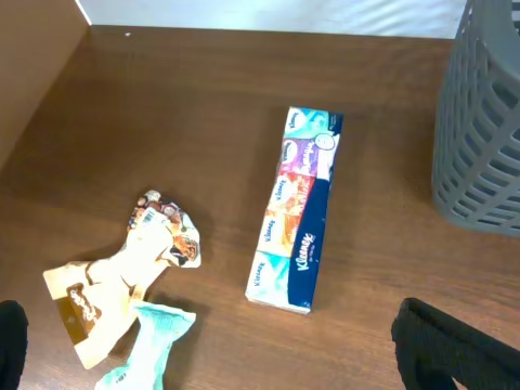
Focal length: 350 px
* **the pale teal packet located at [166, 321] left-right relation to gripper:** left
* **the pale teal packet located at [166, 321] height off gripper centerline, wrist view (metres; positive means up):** -0.254
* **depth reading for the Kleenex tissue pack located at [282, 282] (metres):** 0.393
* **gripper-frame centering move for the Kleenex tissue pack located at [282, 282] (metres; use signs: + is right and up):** (+0.065, -0.187)
